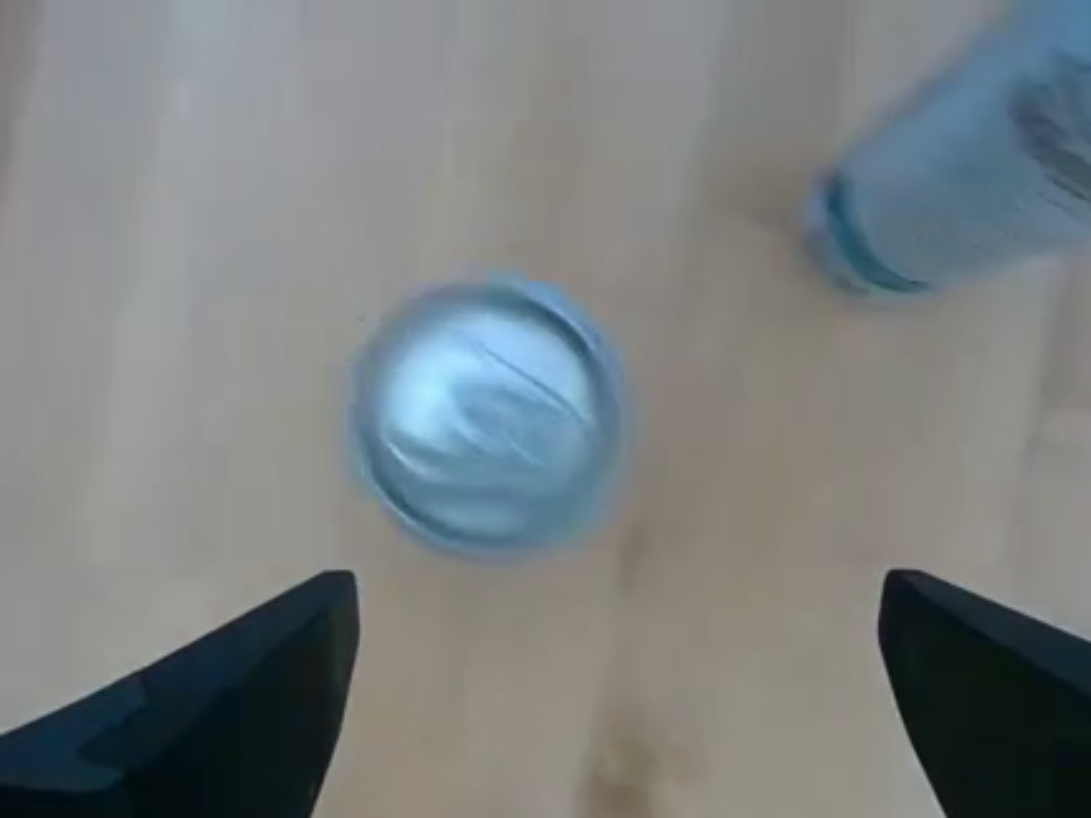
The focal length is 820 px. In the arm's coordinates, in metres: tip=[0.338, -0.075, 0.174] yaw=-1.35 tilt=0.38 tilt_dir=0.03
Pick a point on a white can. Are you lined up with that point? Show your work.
White can: pixel (1028, 153)
Going straight down, the gripper lands at: (527, 529)
Offset right in the picture ≈ 0.099 m
Offset up in the picture ≈ 0.086 m
Picture right, in the arm's axes = (cos(yaw), sin(yaw)) = (cos(-1.35), sin(-1.35)) = (0.219, -0.976)
Picture up, in the arm's axes = (-sin(yaw), cos(yaw)) = (0.976, 0.219)
Move = offset right · picture right + offset up · picture up = 0.099 · (0.219, -0.976) + 0.086 · (0.976, 0.219) = (0.106, -0.078) m
Goal = tip + move = (0.338, -0.075) + (0.106, -0.078) = (0.444, -0.153) m
Distance to move = √(0.106² + (-0.078)²) = 0.132 m
Lined up (within 0.02 m)? 0.132 ≥ 0.02, so no
